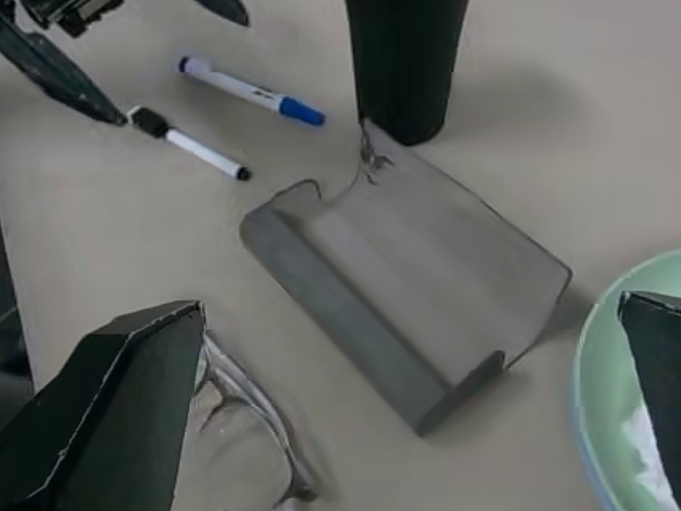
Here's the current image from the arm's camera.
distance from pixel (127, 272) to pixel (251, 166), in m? 0.104 m
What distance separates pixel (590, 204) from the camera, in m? 0.376 m
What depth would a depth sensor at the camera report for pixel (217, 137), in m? 0.425 m
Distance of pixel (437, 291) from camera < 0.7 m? Yes
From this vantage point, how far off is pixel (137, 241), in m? 0.372 m
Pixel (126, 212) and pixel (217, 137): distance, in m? 0.081 m
